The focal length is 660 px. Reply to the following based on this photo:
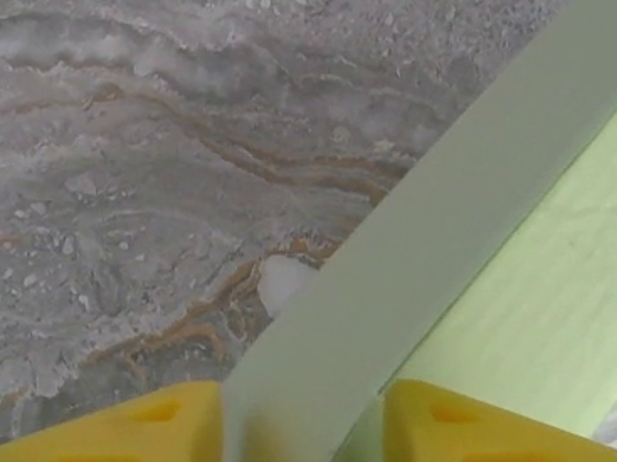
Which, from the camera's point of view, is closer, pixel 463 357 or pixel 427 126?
pixel 463 357

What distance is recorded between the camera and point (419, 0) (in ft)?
0.78

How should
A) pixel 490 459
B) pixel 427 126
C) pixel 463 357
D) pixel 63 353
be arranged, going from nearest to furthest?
pixel 490 459
pixel 463 357
pixel 63 353
pixel 427 126

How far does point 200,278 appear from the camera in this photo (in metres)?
0.21

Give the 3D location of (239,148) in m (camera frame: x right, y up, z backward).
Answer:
(-0.024, 0.028, -0.225)

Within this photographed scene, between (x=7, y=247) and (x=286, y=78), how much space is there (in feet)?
0.36

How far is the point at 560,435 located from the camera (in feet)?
0.24

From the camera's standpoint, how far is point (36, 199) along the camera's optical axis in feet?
0.72

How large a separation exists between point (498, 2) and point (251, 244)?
12.8 cm

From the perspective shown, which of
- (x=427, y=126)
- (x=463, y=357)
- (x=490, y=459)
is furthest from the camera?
(x=427, y=126)

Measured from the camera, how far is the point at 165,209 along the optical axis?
0.22 meters

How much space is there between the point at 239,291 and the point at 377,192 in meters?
0.06

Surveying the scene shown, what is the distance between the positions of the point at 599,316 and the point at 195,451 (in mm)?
87

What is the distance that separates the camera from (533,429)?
0.08 meters

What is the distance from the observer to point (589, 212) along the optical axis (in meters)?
0.13

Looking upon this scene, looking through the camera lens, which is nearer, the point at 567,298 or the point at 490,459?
the point at 490,459

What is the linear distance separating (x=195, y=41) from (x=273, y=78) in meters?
0.03

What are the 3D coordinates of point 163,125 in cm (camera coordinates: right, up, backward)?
(-5.0, 3.7, -22.6)

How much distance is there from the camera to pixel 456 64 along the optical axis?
0.23 meters

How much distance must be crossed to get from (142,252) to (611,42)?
15.5 cm

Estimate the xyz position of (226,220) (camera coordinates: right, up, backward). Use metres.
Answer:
(-0.027, 0.004, -0.219)

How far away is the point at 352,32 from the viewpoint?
0.23m
